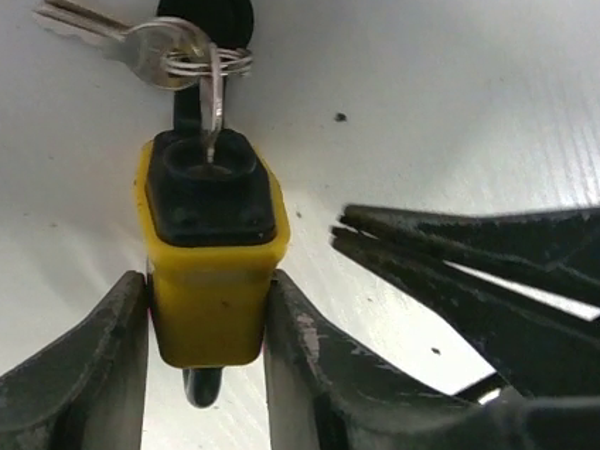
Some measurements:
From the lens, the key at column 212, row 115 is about 12.9 cm away.
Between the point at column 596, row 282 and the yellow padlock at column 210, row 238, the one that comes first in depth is the point at column 596, row 282.
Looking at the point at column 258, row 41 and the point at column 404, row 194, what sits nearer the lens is the point at column 258, row 41.
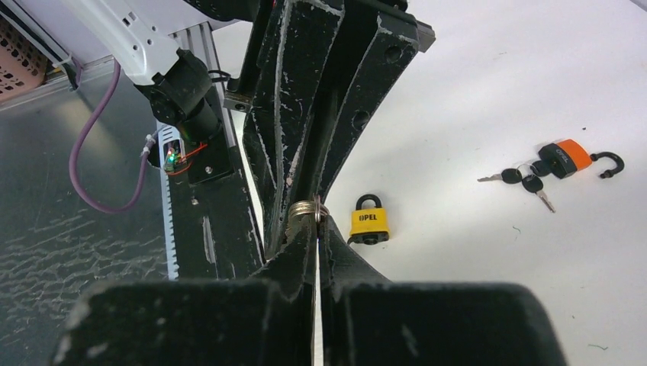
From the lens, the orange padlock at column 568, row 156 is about 41.0 cm away.
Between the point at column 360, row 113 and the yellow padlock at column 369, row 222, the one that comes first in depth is the point at column 360, row 113.
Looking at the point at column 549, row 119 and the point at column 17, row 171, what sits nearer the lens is the point at column 549, row 119.
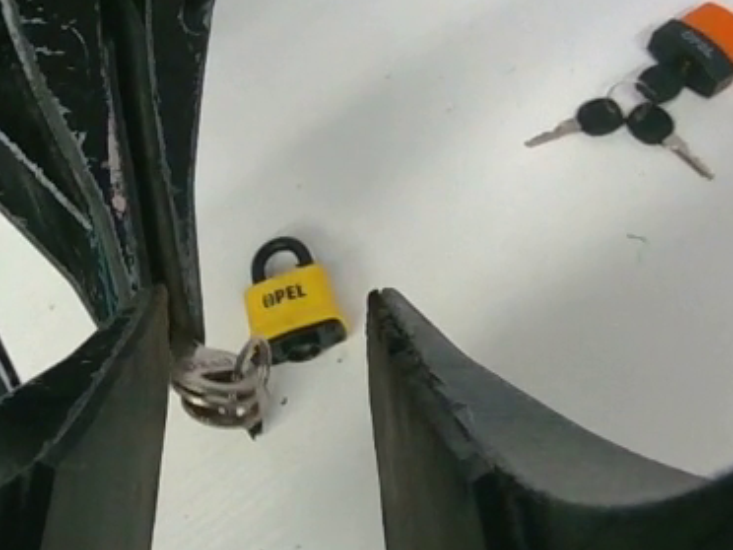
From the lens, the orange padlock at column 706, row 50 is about 46.1 cm away.
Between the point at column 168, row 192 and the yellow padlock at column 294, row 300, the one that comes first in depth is the point at column 168, row 192.
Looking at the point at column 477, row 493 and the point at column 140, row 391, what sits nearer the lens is the point at column 477, row 493.
